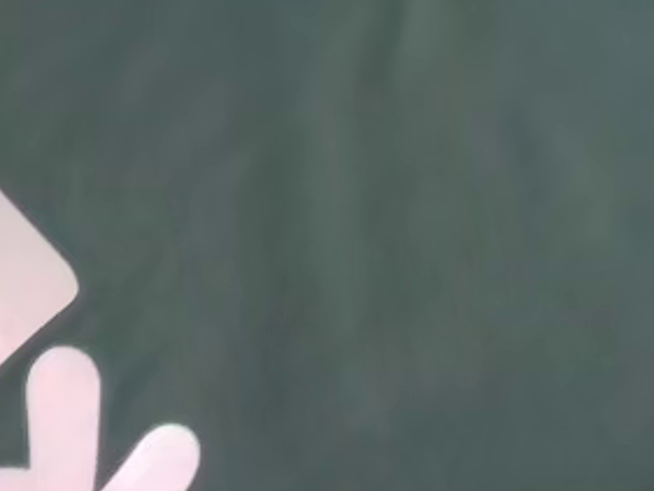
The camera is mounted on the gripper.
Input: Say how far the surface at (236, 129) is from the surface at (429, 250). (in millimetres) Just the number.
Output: 43
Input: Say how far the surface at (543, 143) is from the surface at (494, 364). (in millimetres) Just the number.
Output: 45
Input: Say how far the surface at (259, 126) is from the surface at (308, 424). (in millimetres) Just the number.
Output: 58
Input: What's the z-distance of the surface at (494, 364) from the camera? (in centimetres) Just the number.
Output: 25.3
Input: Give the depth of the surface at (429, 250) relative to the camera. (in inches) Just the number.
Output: 10.2
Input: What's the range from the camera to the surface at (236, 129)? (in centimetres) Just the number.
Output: 26.7
